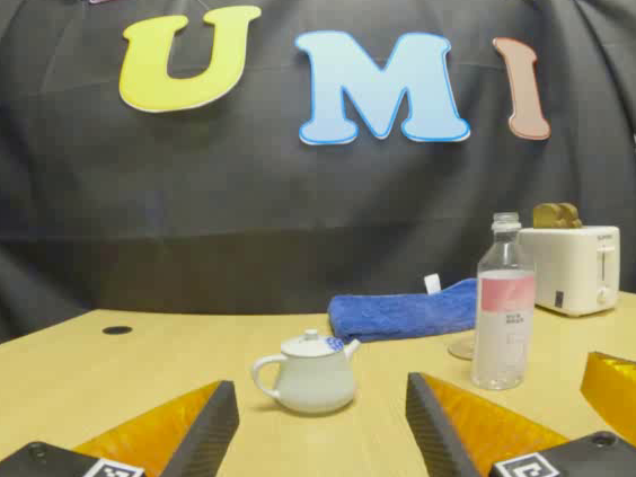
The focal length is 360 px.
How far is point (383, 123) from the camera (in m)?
0.74
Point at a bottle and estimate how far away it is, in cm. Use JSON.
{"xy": [504, 266], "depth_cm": 32.1}
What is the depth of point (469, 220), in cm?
74.6
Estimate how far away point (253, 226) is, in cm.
73.0
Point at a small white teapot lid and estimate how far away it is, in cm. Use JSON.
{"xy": [309, 345], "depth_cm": 33.1}
